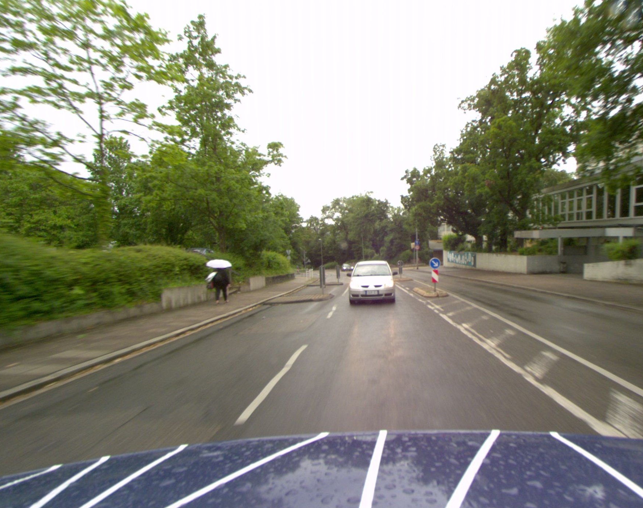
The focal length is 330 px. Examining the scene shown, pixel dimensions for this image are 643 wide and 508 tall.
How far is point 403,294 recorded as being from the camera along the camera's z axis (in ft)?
48.2

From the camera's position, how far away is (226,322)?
10.8 meters

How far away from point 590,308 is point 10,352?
1323cm

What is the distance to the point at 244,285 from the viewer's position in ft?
62.9

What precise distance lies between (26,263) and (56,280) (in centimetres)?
59

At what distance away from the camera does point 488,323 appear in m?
7.20

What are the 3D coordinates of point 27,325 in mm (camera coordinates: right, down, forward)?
(-5772, 1474, 7989)

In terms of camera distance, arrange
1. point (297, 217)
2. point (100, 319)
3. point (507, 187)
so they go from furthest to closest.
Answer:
point (297, 217) > point (507, 187) > point (100, 319)

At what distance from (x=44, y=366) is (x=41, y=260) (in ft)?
10.5

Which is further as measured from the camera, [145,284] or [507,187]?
[507,187]

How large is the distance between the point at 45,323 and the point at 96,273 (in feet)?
5.89

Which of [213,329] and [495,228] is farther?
[495,228]

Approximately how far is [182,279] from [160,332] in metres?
5.12

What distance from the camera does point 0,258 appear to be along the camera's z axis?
7713 millimetres

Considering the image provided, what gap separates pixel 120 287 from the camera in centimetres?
1063

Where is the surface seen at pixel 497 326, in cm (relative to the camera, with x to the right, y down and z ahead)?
(402, 163, 689)

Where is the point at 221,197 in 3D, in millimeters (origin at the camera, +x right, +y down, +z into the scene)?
(-5227, -3137, 20138)

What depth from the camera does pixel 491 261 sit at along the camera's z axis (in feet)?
85.9

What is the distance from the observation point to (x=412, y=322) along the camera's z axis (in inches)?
315

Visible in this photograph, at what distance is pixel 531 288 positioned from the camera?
40.6 ft

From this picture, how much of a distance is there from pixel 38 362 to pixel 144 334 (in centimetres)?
221

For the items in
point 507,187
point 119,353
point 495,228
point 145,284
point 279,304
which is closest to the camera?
point 119,353

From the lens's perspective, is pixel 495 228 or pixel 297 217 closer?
pixel 495 228
